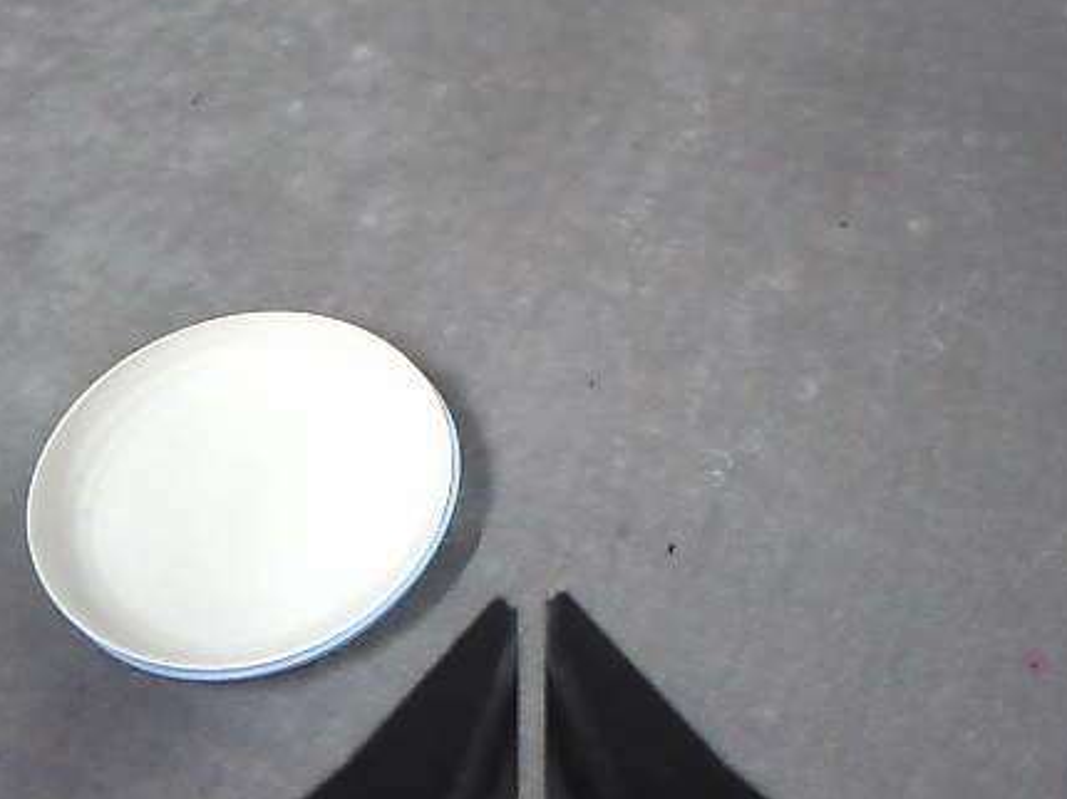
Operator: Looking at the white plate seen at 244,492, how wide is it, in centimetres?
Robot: 19.7 centimetres
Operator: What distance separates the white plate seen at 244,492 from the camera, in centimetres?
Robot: 55.6 centimetres
